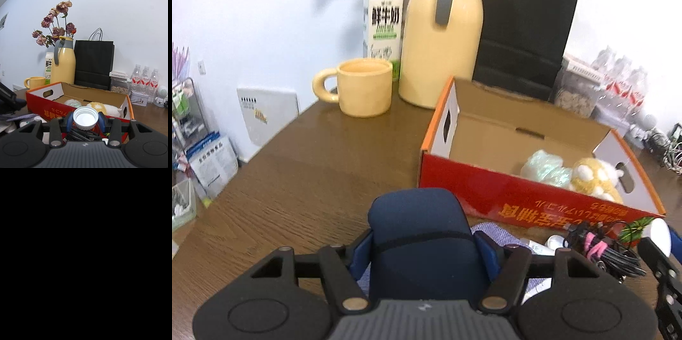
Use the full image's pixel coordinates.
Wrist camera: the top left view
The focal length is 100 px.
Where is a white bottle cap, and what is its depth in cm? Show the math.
Pixel: (85, 117)
Endpoints: (85, 106), (85, 130)
Span in the image = 130 - 106 = 24 px
Real span ~ 3.3 cm
Depth = focal length * real span / span in the image = 100 * 3.3 / 24 = 13.8 cm
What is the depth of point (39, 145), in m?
0.050
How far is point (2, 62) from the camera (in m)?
1.161
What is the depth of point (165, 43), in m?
0.462
